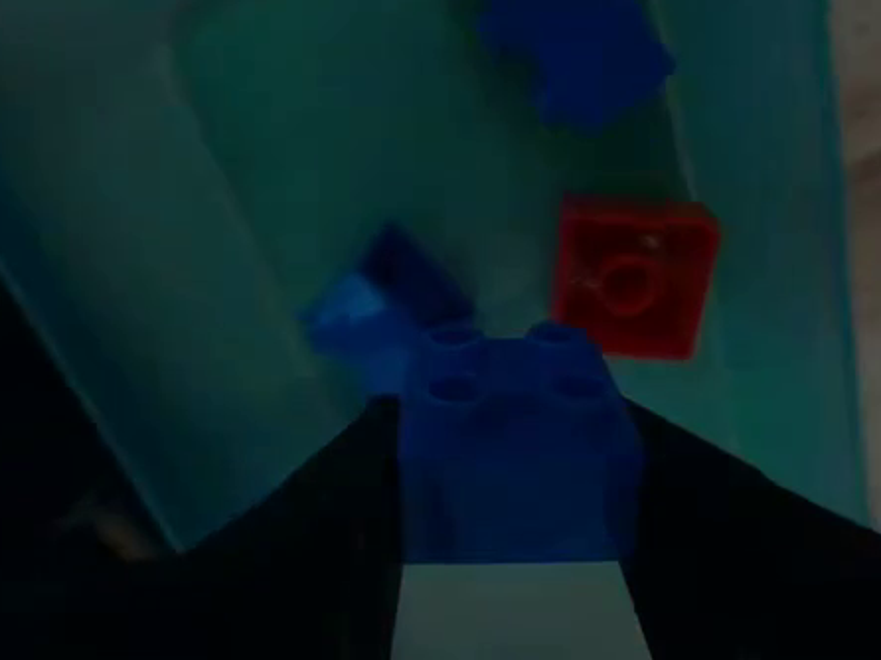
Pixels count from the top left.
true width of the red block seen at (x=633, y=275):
3.4 centimeters.
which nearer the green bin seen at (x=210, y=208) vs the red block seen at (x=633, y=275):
The red block.
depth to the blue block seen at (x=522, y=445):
7.9 centimeters.
